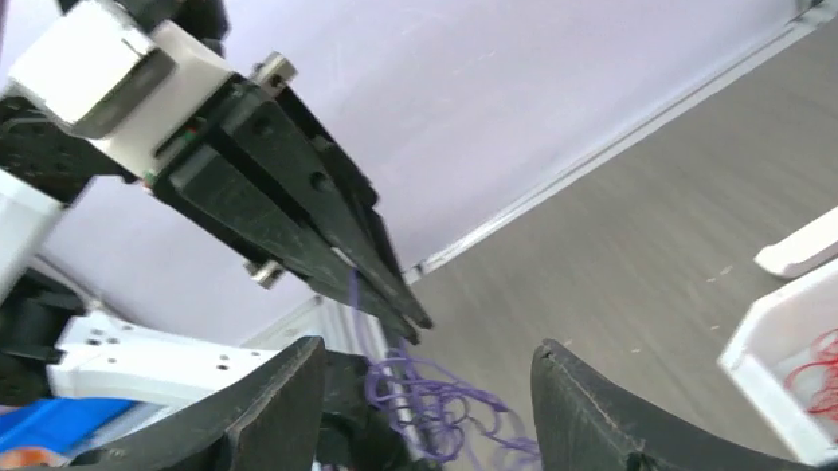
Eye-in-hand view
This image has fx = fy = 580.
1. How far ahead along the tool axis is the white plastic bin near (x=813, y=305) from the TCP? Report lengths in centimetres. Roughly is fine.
18 cm
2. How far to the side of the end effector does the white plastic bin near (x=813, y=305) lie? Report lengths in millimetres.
right: 286 mm
